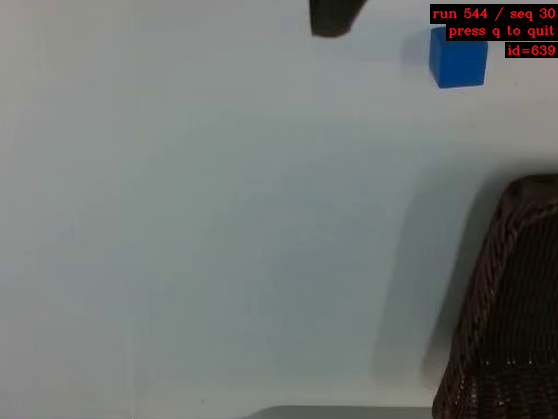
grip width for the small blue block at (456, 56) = 4 centimetres
